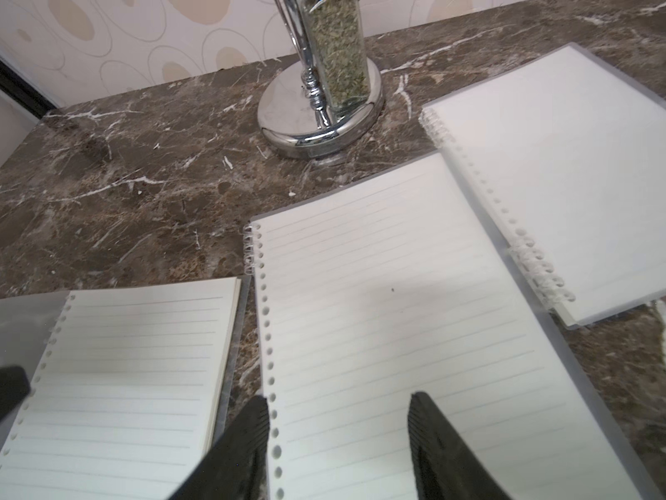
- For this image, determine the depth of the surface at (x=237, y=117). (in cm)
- 36.0 cm
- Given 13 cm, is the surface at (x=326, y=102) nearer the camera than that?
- no
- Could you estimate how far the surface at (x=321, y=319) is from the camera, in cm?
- 20.2 cm
